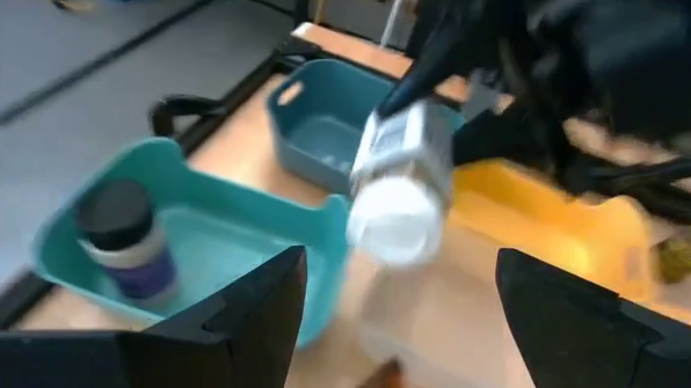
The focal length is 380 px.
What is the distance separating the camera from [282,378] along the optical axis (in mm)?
85

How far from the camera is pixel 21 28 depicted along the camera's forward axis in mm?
1891

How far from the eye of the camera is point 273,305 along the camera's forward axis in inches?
2.98

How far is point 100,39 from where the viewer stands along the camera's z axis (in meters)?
1.95

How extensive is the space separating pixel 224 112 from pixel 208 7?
89.49 inches

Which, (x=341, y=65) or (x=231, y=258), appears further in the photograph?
(x=341, y=65)

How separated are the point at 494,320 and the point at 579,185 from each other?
18.7 centimetres

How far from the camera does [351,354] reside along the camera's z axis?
0.32m

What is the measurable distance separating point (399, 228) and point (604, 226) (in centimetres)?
36.9

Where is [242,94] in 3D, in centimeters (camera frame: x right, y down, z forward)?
(-13.5, -13.1, 49.9)

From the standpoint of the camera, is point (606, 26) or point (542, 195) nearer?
point (606, 26)

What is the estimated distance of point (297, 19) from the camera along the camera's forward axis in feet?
6.98

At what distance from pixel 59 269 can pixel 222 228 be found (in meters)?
0.14

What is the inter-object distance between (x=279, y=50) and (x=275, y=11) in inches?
86.19

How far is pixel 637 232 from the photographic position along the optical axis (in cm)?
37.4

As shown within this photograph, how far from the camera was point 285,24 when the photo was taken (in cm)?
237.6

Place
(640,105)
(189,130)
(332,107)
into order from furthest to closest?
(332,107)
(189,130)
(640,105)

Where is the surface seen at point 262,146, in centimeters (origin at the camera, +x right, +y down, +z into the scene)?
(-10.1, -5.8, 46.4)

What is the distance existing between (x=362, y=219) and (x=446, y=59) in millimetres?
99

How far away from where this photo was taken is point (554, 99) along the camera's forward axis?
20.2 centimetres

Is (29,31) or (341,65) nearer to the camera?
(341,65)

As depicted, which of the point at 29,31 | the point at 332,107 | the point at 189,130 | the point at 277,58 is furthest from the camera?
the point at 29,31

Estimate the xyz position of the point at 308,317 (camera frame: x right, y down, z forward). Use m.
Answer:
(-0.032, 0.109, 0.328)
